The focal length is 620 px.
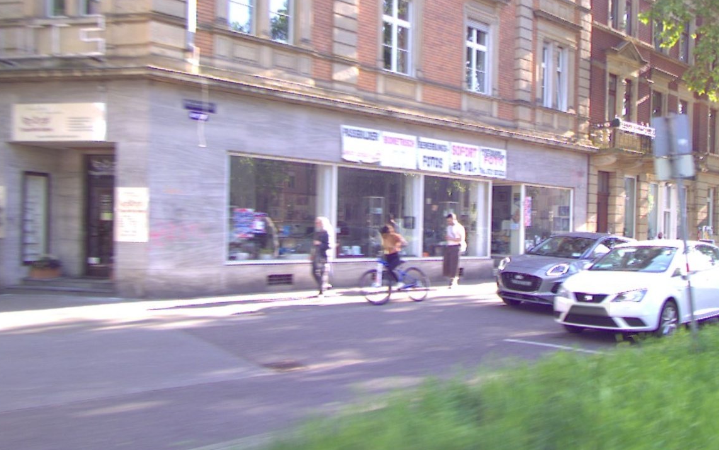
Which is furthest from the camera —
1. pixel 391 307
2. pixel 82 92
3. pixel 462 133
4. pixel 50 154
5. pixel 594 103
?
pixel 594 103

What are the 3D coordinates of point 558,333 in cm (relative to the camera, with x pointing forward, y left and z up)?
(928, -303, -158)

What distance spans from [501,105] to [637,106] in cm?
798

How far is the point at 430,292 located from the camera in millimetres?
14169

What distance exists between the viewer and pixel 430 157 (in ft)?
54.6

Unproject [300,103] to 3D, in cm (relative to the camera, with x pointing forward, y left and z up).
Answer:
(1421, 131, 261)

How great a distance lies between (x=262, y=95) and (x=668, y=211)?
2006 cm

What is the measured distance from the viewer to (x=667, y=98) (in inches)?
1038

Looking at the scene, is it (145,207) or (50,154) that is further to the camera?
(50,154)

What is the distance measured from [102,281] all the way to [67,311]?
7.23 ft

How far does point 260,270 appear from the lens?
44.9 ft

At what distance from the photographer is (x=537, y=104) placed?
63.7ft

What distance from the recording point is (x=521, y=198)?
19451 mm

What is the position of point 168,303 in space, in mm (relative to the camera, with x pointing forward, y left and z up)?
(11742, 3471, -1383)

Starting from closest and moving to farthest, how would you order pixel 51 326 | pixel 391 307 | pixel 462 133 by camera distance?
pixel 51 326 → pixel 391 307 → pixel 462 133

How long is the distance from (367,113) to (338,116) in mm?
844

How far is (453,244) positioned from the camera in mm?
15581

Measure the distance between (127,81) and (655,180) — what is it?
2027 cm

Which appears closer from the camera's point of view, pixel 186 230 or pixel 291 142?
pixel 186 230

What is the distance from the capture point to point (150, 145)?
40.3 ft

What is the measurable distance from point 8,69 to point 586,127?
660 inches

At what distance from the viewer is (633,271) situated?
881cm

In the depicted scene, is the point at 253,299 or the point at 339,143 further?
the point at 339,143
